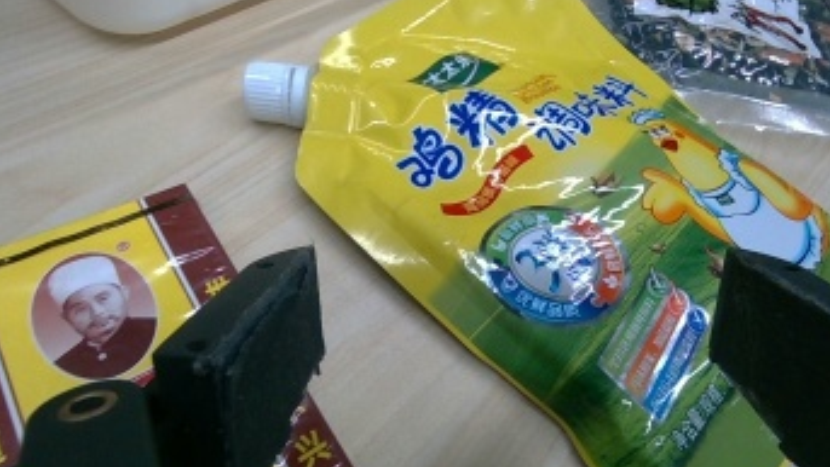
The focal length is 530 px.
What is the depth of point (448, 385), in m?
0.14
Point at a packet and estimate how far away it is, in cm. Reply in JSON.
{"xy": [68, 318], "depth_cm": 11.1}
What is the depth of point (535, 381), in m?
0.14
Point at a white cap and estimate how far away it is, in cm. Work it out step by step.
Position in the image: (279, 90)
Edge pixels: (242, 91), (304, 96)
Apparent size = √((304 − 242)² + (96 − 91)²) = 62 px
True size ≈ 2.0 cm
Distance from the camera = focal length × true size / apparent size = 530 × 2.0 / 62 = 17.1 cm
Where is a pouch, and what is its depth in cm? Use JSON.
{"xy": [565, 233], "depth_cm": 15.5}
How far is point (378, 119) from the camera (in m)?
0.17
